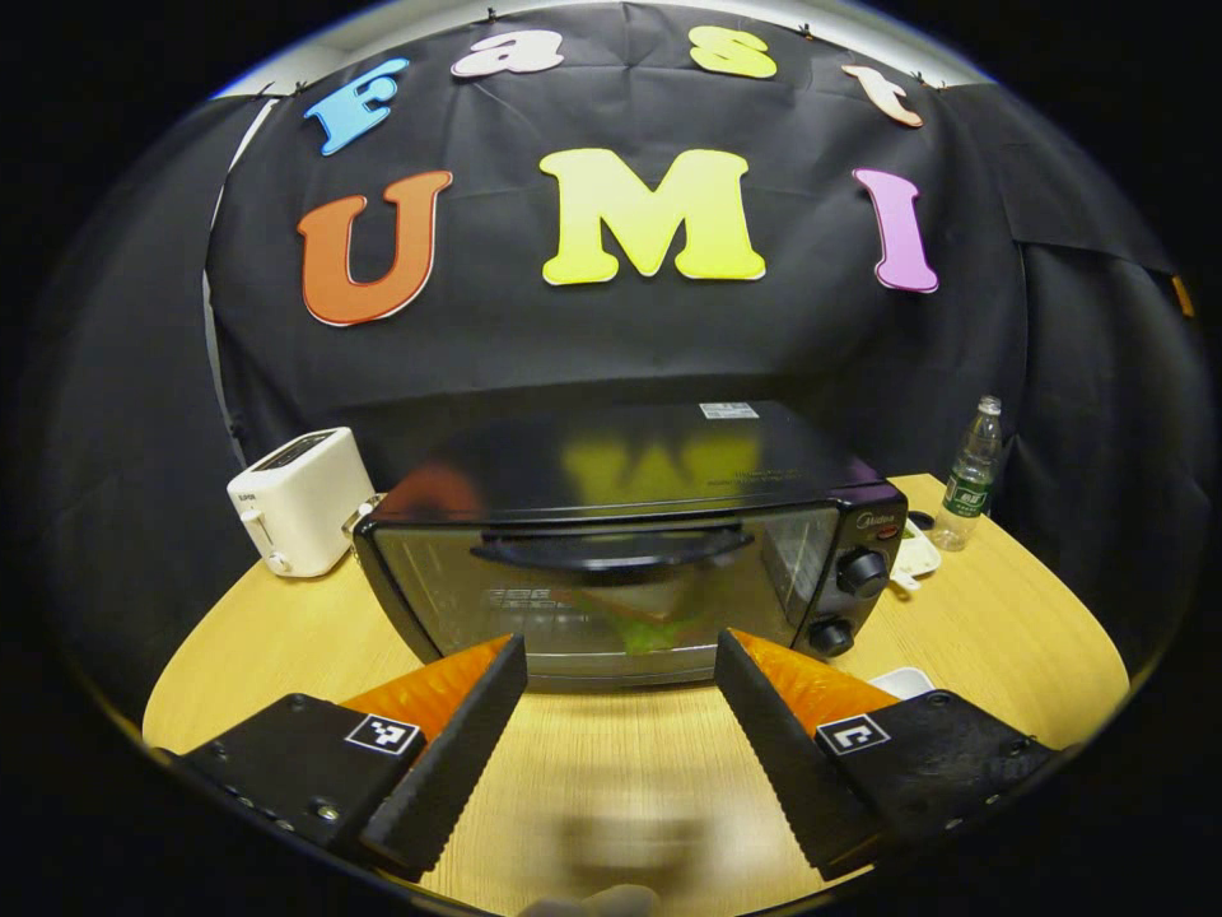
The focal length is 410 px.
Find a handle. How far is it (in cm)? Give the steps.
Location: (629, 552)
Edge pixels: (480, 557), (745, 546)
Size in the image = √((745 − 480)² + (557 − 546)²) = 265 px
Real size ≈ 13.3 cm
Distance = focal length × real size ÷ size in the image = 410 × 13.3 ÷ 265 = 20.6 cm
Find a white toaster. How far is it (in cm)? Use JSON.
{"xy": [302, 492], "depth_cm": 35.6}
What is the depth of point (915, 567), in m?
0.348
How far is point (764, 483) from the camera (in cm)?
21.3
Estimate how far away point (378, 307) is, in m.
0.477
